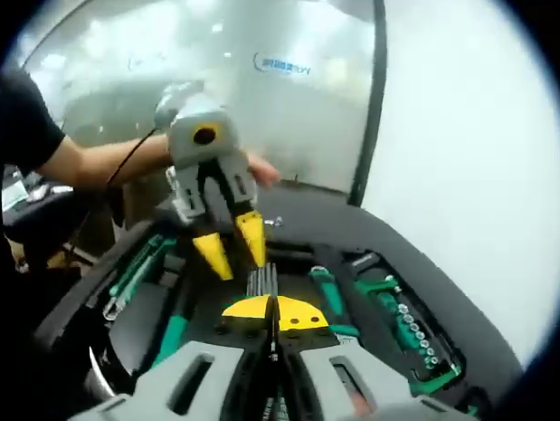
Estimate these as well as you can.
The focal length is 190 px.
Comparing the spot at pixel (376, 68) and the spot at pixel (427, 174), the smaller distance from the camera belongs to the spot at pixel (427, 174).
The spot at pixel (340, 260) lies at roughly 10.2 inches from the camera.
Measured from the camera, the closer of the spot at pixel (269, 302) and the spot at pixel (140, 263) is the spot at pixel (269, 302).
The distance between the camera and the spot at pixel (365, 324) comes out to 5.8 inches.
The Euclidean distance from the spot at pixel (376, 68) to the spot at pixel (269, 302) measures 38.7 inches.
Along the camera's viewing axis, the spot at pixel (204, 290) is 6.2 inches out.
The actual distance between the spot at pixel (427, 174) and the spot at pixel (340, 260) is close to 16.6 inches.
